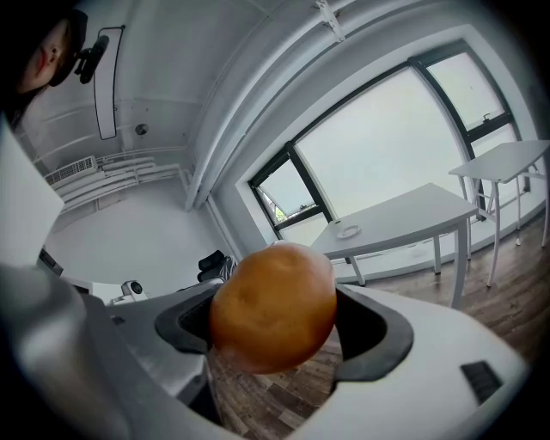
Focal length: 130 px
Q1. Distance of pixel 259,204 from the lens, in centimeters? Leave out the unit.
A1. 206.6

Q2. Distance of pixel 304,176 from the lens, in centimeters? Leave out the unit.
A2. 147.7

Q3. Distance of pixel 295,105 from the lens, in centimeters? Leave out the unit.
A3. 97.9

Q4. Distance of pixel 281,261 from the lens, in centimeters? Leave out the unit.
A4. 8.0

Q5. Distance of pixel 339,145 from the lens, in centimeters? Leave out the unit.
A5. 119.2

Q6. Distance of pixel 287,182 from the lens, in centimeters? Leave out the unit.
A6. 183.8

